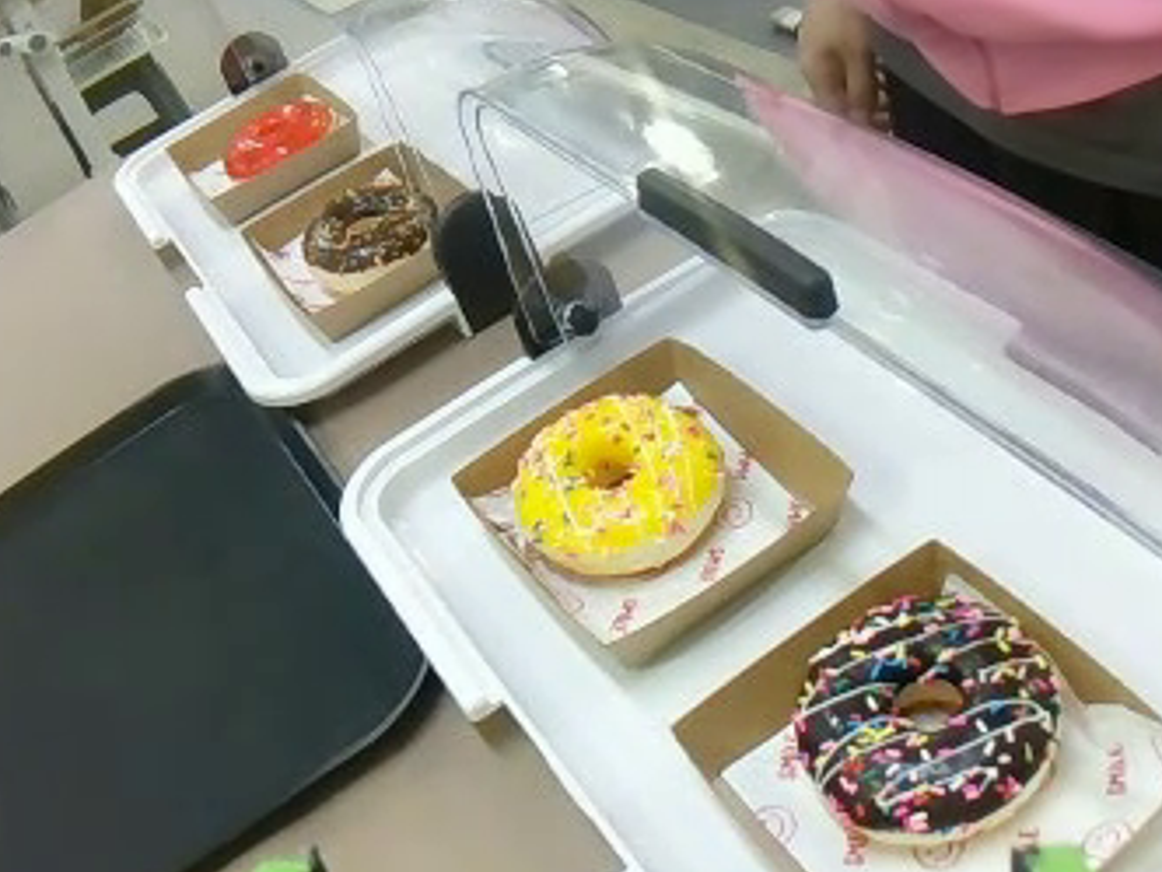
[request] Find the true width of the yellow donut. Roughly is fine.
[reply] Just about 0.09 m.
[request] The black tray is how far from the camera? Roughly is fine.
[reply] Maybe 0.61 m.
